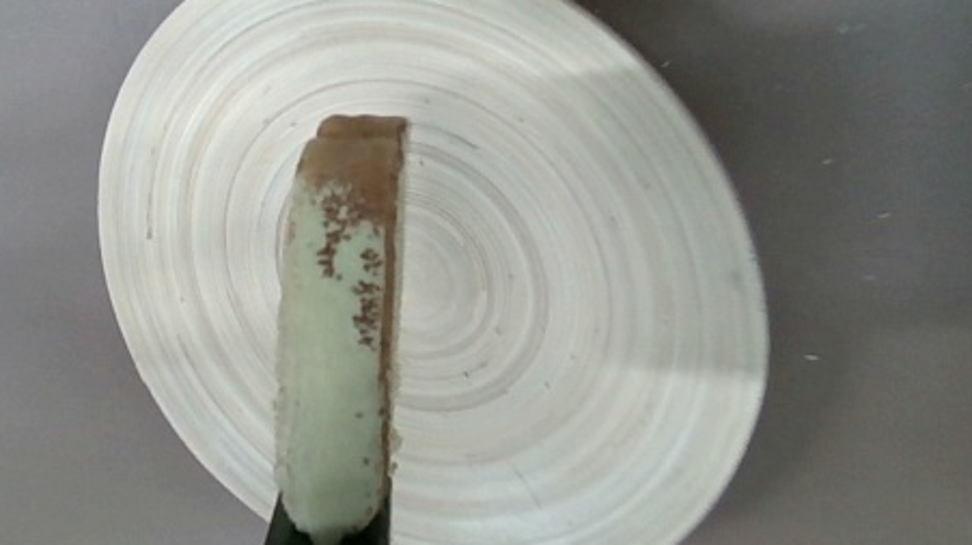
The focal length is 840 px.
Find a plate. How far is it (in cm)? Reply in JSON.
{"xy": [585, 332], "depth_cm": 33.9}
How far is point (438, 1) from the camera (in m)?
0.30
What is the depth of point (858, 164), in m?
0.29
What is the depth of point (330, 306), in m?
0.12
